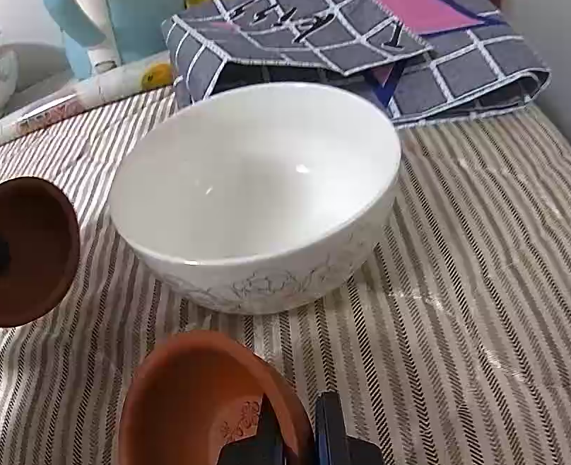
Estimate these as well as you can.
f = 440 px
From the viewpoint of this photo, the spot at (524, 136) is 25.9 centimeters away.
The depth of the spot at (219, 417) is 12.7 centimeters.
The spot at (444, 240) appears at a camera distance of 20.4 centimeters.
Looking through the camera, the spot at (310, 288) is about 15.6 centimeters away.
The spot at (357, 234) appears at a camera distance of 14.6 centimeters.
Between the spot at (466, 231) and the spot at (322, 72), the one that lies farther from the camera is the spot at (322, 72).
